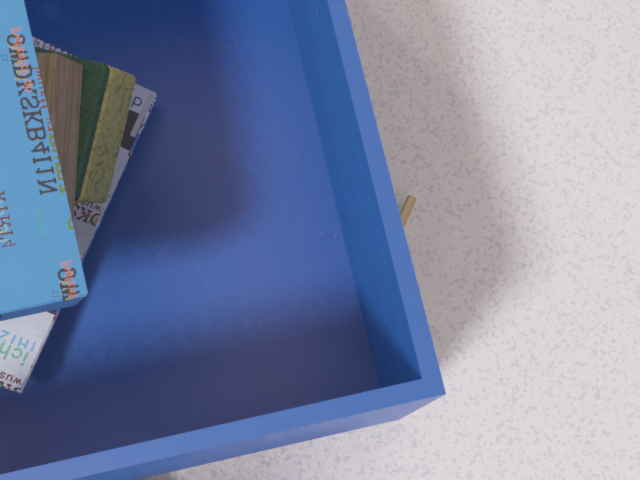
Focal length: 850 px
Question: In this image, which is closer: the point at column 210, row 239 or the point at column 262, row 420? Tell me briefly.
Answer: The point at column 262, row 420, I think.

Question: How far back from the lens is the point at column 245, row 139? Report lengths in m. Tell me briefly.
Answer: It's 0.471 meters away.

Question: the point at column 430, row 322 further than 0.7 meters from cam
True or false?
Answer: false

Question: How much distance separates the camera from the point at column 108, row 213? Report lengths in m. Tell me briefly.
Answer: Roughly 0.461 meters.

